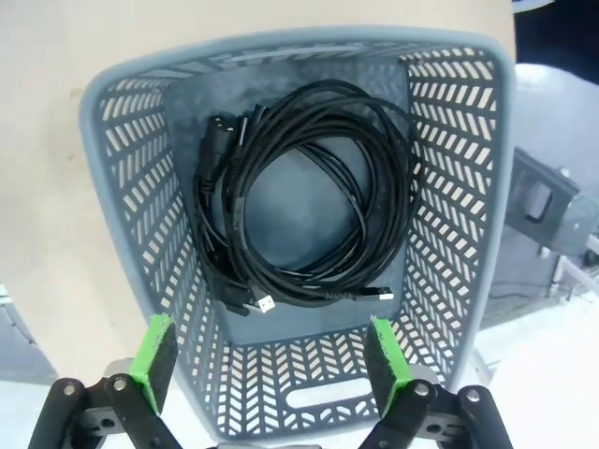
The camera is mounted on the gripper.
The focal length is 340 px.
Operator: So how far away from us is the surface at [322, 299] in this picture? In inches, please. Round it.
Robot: 12 inches
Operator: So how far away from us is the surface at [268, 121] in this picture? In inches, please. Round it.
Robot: 9 inches
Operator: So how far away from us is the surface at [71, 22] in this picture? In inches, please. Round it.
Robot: 8 inches
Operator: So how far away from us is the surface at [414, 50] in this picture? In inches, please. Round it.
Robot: 8 inches
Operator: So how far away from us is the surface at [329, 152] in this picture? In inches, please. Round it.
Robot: 11 inches
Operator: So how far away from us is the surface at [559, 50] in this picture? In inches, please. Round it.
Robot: 19 inches
